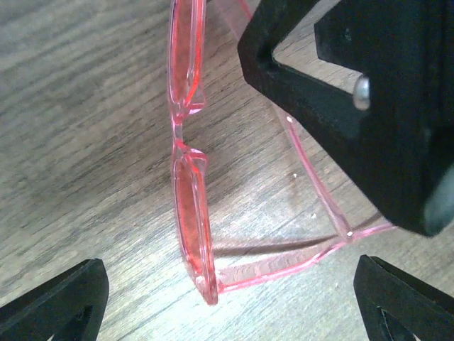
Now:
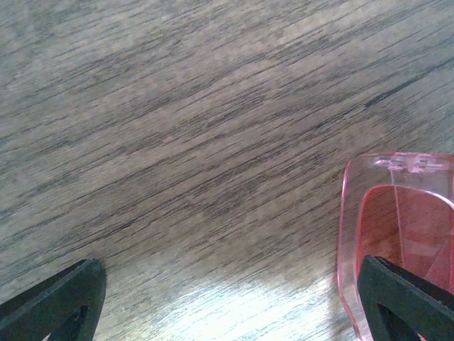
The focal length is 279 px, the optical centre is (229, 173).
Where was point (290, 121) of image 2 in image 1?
[122, 29]
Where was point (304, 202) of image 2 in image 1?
[145, 93]
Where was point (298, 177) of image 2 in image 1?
[136, 74]
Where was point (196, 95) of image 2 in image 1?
[40, 10]
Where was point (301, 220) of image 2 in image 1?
[145, 108]
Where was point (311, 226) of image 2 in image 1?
[154, 113]
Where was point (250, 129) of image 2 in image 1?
[89, 36]
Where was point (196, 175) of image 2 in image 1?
[50, 75]
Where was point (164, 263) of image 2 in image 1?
[35, 147]
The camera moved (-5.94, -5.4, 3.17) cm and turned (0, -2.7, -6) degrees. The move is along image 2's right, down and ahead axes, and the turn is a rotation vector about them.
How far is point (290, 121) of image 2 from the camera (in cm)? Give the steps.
Same point in image 1: (122, 29)
Lens distortion: small
With the camera's turn undone = (122, 29) rotated by (0, 2.7, 6) degrees = (152, 22)
Parallax in x = 152 − 290 = -138 px
Pixels from centre = 152 − 229 = -77 px
Depth = (focal length × move right − pixels from centre × move ahead) / parallax = (279 × (-5.94) − (-77) × 3.17) / (-138) = (-1657.26 − (-244.09)) / (-138) = -1413.17 / (-138) = 10.2 cm
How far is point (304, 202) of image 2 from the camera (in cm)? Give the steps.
Same point in image 1: (145, 93)
Lens distortion: small
With the camera's turn undone = (145, 93) rotated by (0, 2.7, 6) degrees = (168, 86)
Parallax in x = 168 − 304 = -136 px
Pixels from centre = 168 − 229 = -61 px
Depth = (focal length × move right − pixels from centre × move ahead) / parallax = (279 × (-5.94) − (-61) × 3.17) / (-136) = (-1657.26 − (-193.37)) / (-136) = -1463.89 / (-136) = 10.8 cm
